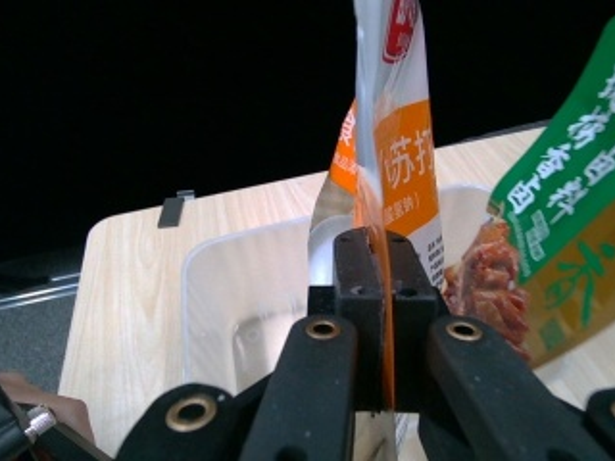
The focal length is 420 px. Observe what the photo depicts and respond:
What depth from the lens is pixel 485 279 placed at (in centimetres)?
27.3

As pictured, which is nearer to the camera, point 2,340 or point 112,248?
point 112,248

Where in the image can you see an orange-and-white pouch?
(394, 143)

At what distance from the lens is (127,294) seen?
0.386 metres

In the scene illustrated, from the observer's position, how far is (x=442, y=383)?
0.209ft

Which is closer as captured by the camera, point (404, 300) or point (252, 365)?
point (404, 300)

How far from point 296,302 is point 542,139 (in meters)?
0.222

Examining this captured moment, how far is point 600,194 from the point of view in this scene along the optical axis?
0.654ft

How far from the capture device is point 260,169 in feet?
3.171

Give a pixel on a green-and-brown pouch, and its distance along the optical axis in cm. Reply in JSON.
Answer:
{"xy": [612, 183], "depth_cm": 19.5}

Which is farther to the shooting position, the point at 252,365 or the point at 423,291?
the point at 252,365

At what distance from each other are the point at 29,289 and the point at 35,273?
1.84 inches

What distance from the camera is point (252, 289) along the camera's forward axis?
336mm

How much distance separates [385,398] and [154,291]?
34.6 centimetres

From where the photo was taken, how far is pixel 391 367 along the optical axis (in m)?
0.075

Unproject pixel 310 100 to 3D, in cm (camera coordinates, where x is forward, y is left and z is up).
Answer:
(87.0, -0.7, 27.0)

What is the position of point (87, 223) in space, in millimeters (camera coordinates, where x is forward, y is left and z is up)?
(1017, 524, 16)

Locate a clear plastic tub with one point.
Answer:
(237, 289)

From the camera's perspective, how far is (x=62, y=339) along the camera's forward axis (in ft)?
3.665

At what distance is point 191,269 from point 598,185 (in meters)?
0.242
